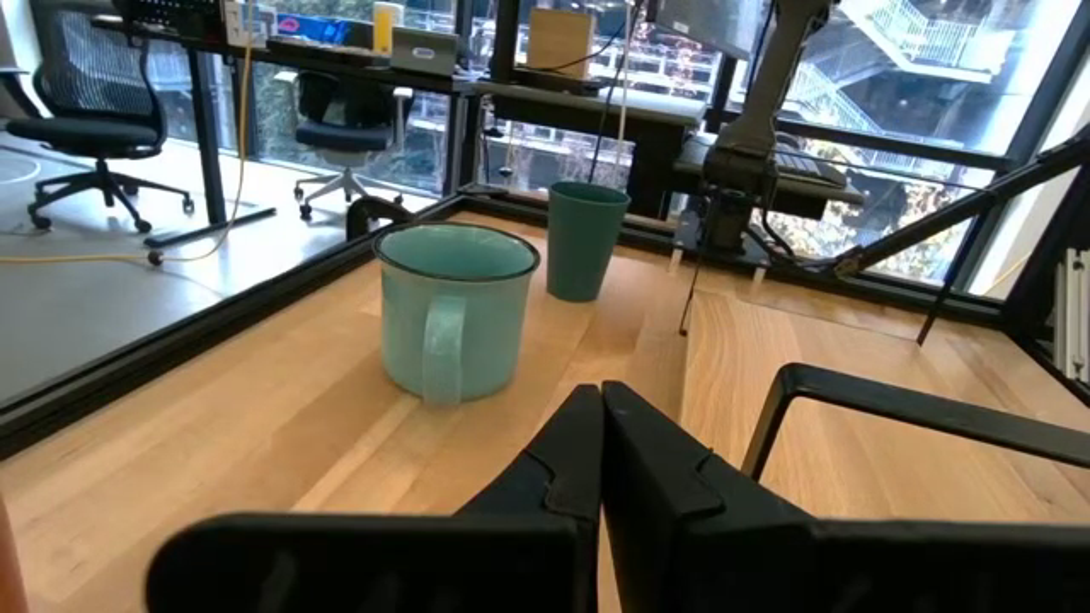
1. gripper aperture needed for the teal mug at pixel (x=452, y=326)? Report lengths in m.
Probably around 0.094 m.
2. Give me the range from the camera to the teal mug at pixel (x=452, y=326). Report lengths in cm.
I'd say 32.7 cm.
